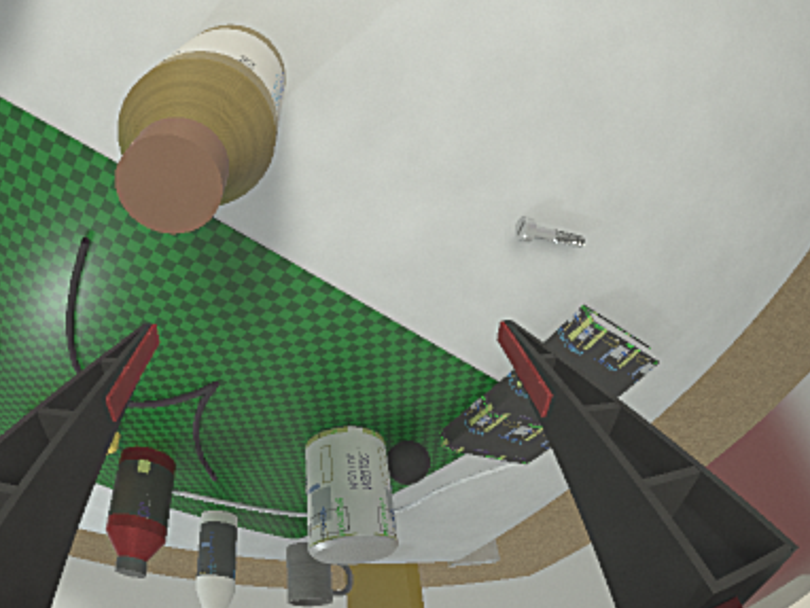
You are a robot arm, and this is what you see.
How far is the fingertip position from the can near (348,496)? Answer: My estimate: 248 mm.
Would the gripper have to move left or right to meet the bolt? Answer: It's right for the bolt.
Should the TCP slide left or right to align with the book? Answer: Hmm, right.
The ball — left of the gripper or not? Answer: No
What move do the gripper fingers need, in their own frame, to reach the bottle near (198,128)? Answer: It needs 34 mm left, 61 mm up and 2 mm forward.
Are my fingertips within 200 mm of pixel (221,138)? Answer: Yes
